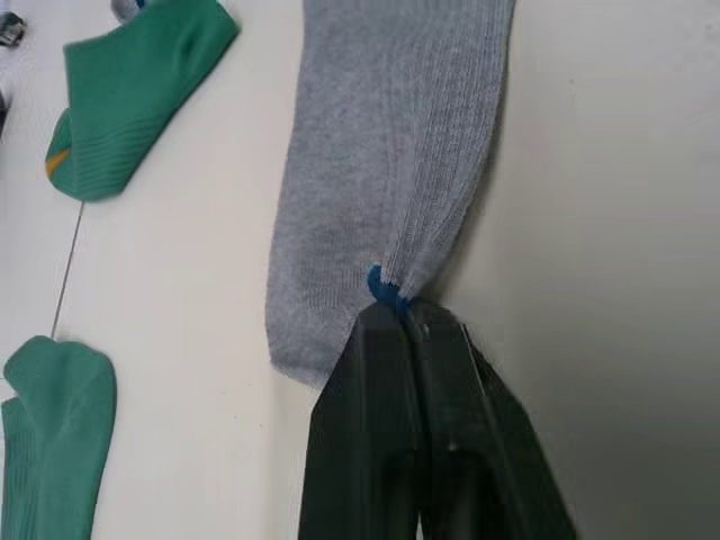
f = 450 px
<question>is the camera less than 50 centimetres away from the surface at (152, 99)
(Y/N)</question>
<answer>Y</answer>
<question>Which has the larger distance to the camera, the surface at (82, 340) or the surface at (321, 279)?</question>
<answer>the surface at (82, 340)</answer>
<question>quick check: the surface at (569, 71) or the surface at (515, 422) closer to cam?</question>
<answer>the surface at (515, 422)</answer>
<question>Give me the range from the camera to the surface at (613, 99).</question>
<answer>~9.1 centimetres</answer>
<question>Please estimate how far the surface at (569, 71) lies from the surface at (515, 422).</question>
<answer>~7.7 centimetres</answer>
